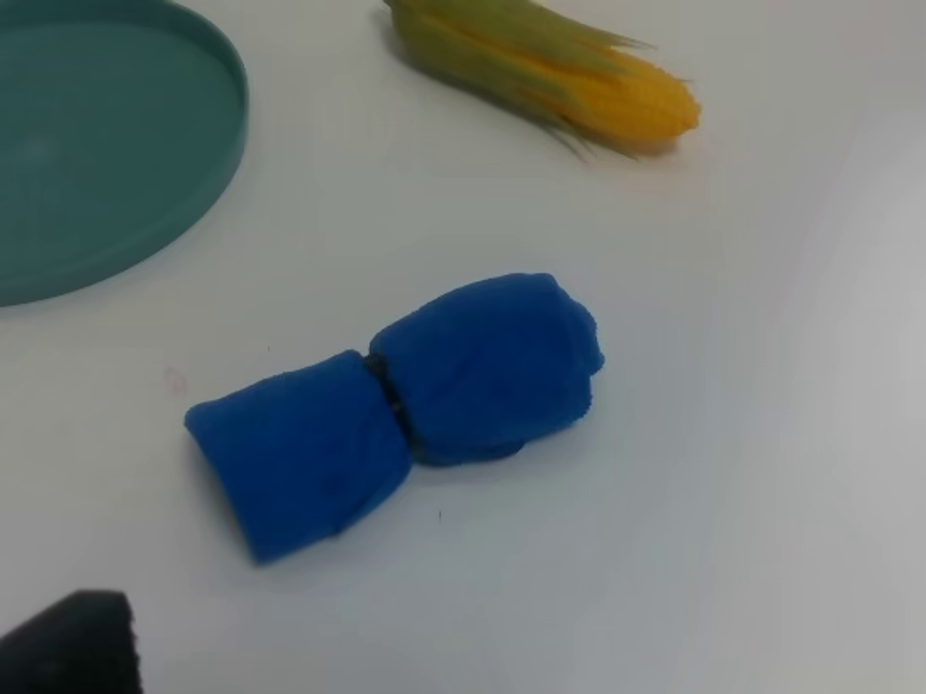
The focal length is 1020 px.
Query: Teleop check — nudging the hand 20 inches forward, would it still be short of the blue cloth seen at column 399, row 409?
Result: No.
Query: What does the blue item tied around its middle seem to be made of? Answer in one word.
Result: Fabric
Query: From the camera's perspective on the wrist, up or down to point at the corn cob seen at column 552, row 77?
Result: Up.
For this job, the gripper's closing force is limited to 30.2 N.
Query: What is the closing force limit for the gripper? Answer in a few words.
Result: 30.2 N
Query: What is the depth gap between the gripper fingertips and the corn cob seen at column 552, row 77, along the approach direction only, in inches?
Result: 17.0 inches.
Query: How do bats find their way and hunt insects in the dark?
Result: Many bats use echolocation, making high-pitched calls and listening for the echoes.
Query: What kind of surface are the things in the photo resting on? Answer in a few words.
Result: A plain white surface
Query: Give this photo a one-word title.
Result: Assortment
